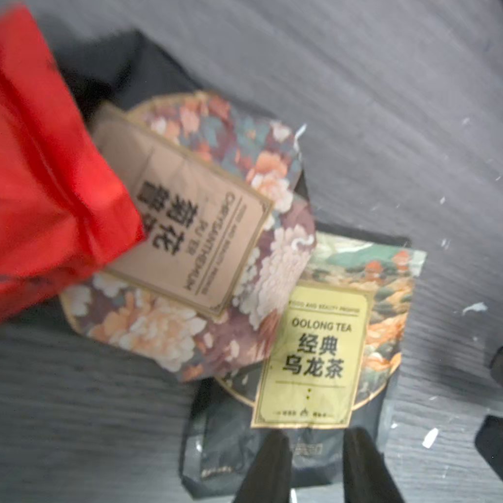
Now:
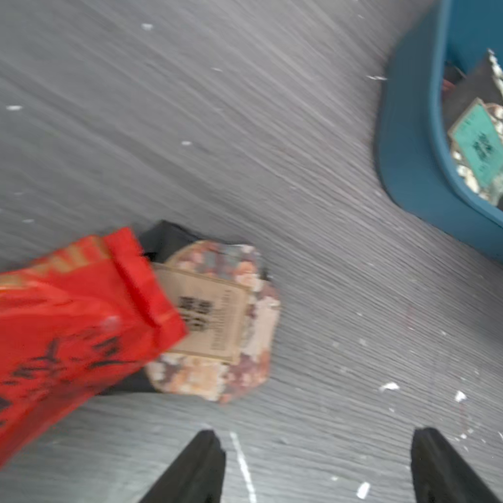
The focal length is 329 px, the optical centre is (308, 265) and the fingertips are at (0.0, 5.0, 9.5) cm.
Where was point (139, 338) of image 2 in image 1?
[38, 234]
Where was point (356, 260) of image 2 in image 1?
[443, 112]
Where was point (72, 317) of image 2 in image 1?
out of view
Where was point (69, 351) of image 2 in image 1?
out of view
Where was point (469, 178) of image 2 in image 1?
out of view
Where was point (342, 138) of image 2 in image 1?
out of view
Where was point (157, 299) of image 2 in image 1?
[90, 162]
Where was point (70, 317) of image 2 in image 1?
out of view
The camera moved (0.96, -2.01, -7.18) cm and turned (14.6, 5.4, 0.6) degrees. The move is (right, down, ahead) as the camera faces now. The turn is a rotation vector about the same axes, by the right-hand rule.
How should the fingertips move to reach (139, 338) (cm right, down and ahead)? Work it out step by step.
Match in image 1: (38, 234)
Lens distortion: small
Without the rotation = (38, 234) rotated by (-14.6, -5.4, -0.6) degrees = (-21, 323)
Parallax in x = -21 − 139 = -160 px
Pixels from centre = -21 − 308 = -329 px
Depth = (focal length × move right − pixels from centre × move ahead) ÷ parallax = (329 × 0.96 − (-329) × (-7.18)) ÷ (-160) = (315.84 − 2362.22) ÷ (-160) = -2046.38 ÷ (-160) = 12.8 cm
Right of the camera = (x − centre x) × depth ÷ focal length = (139 − 308) × 12.8 ÷ 329 = -6.6 cm
Down from the camera = (y − centre y) × depth ÷ focal length = (338 − 265) × 12.8 ÷ 329 = 2.8 cm
Offset = (right, down, depth) − fingertips = (-6.6, 2.8, 12.8) − (0.0, 5.0, 9.5) = (-6.6, -2.2, 3.3) cm
Between the fingers? no
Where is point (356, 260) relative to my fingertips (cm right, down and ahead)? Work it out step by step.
Match in image 1: (443, 112)
Lens distortion: small, but non-square pixels can throw off triangulation
Estimated depth ≈ 22.3 cm
Right of the camera = (x − centre x) × depth ÷ focal length = (356 − 308) × 22.3 ÷ 329 = 3.3 cm
Down from the camera = (y − centre y) × depth ÷ focal length = (260 − 265) × 22.3 ÷ 329 = -0.3 cm
Offset = (right, down, depth) − fingertips = (3.3, -0.3, 22.3) − (0.0, 5.0, 9.5) = (3.3, -5.3, 12.8) cm
Between the fingers? no
